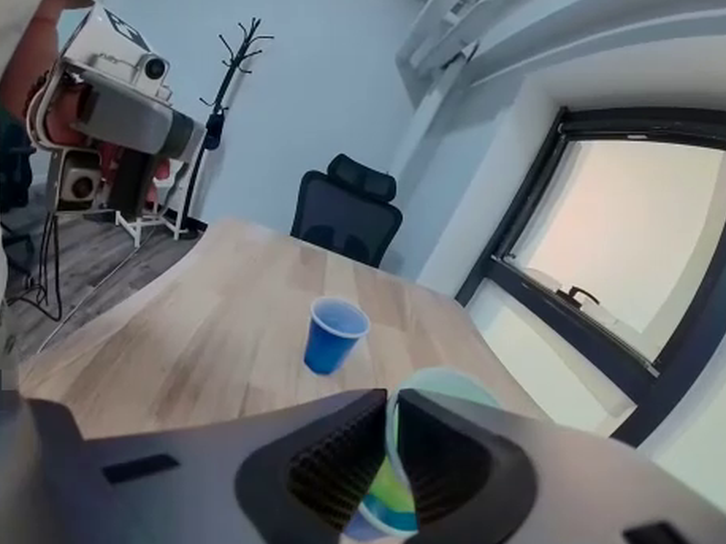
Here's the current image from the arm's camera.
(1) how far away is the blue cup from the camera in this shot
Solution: 11.4 in
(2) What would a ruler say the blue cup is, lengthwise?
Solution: 3.5 in
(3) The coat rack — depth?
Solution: 51.6 in
